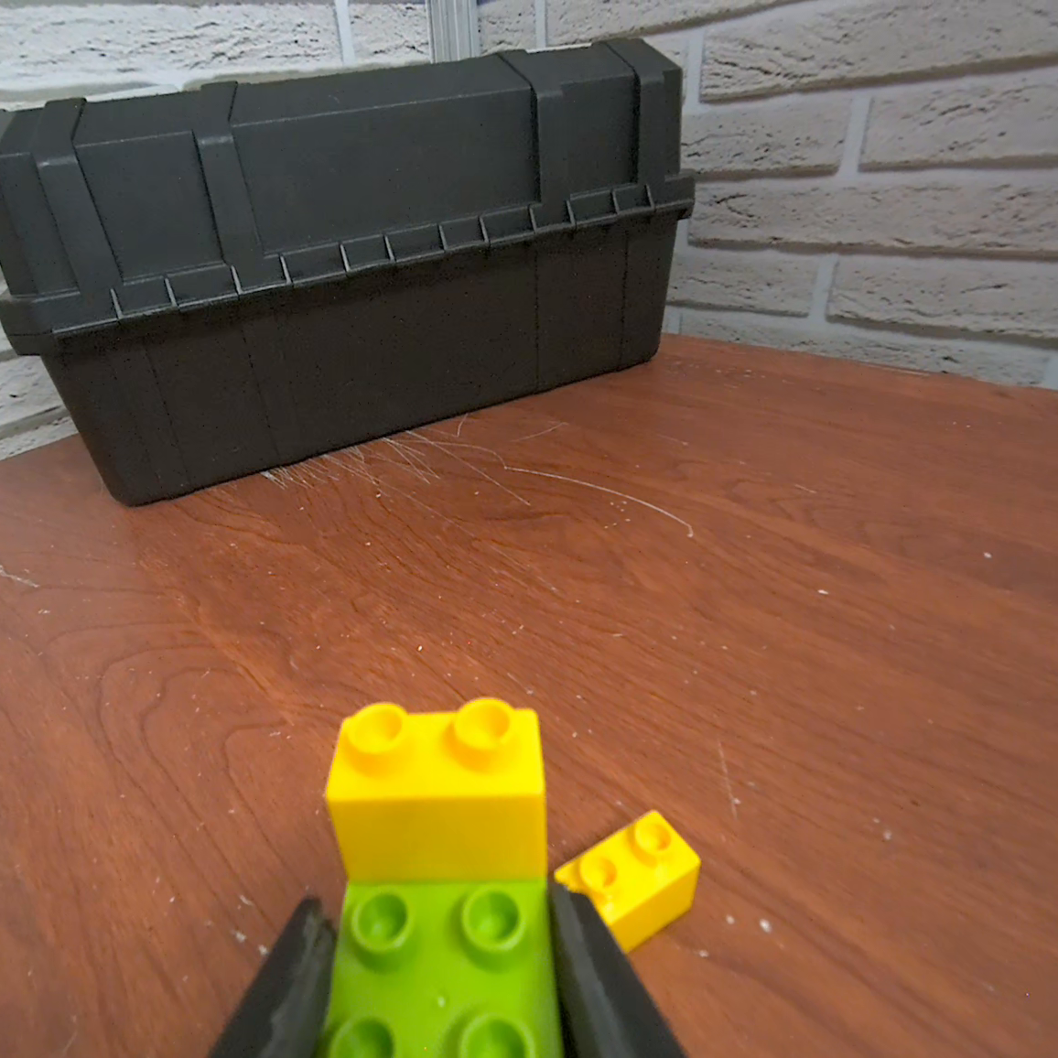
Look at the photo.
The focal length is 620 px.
Can the hand, opened 6 centimeters, get around the yellow lego brick at (438, 780)? (yes/no)
Yes
Of the yellow lego brick at (438, 780) and the black toolbox, which one is farther from the camera?
The black toolbox is more distant.
